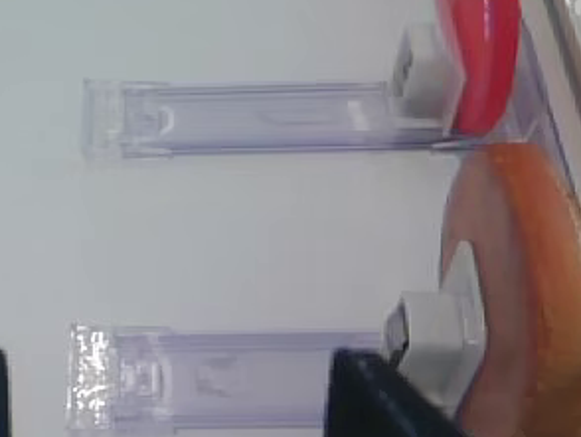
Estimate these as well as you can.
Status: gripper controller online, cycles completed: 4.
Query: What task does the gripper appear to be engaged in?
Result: Possibly approaching an orange-brown rounded object
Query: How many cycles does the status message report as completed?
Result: 4 cycles
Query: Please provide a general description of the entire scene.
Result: Two clear plastic strips lie across a pale, plain surface. At the right, a red rounded object and an orange-brown rounded object each have a white block-like piece attached. A dark shape, possibly part of a gripper, enters from the bottom edge.
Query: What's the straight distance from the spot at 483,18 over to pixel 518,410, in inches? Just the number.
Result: 5.6
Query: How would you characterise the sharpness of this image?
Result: Soft and somewhat blurry
